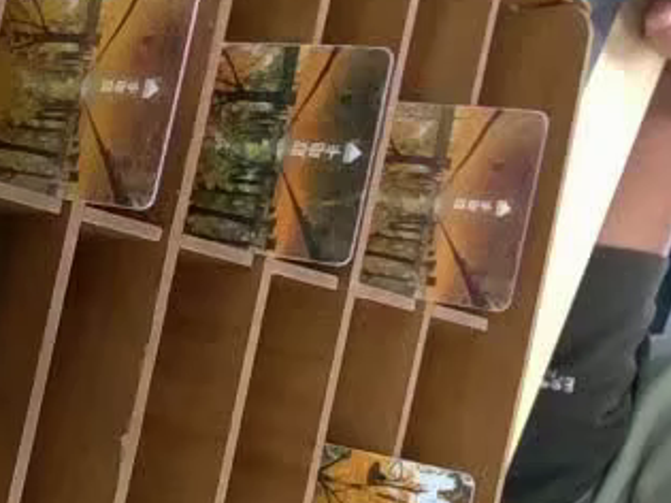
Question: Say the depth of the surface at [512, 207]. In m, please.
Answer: 0.264 m.

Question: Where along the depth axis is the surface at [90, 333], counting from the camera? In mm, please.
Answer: 228 mm.

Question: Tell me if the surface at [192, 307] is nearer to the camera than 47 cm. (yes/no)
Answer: Yes.

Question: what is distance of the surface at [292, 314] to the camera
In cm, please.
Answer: 25.4 cm.

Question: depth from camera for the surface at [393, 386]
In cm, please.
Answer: 26.0 cm.

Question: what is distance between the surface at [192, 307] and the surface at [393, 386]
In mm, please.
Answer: 60 mm.

